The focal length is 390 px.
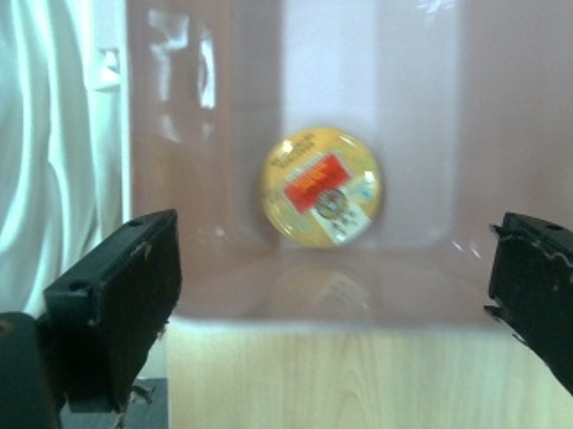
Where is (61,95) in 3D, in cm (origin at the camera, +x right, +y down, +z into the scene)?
(-15.2, -8.1, 26.6)

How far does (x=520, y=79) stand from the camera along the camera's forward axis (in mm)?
238

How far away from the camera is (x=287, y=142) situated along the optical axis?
24.8cm

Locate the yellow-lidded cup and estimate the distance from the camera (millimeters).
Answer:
(321, 186), 248 millimeters

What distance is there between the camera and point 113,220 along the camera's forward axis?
278 millimetres

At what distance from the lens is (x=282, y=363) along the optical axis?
0.870ft

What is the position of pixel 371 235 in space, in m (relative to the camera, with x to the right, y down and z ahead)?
(0.056, 0.013, 0.253)

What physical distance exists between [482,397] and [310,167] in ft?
0.634

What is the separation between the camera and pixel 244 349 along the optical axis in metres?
0.266

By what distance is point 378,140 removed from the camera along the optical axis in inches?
9.77

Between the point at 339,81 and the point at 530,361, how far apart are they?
224 mm

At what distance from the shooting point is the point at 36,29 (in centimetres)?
26.0

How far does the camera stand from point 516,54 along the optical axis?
0.777 feet

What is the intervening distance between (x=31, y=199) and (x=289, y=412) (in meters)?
0.233

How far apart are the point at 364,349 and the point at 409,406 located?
50 mm
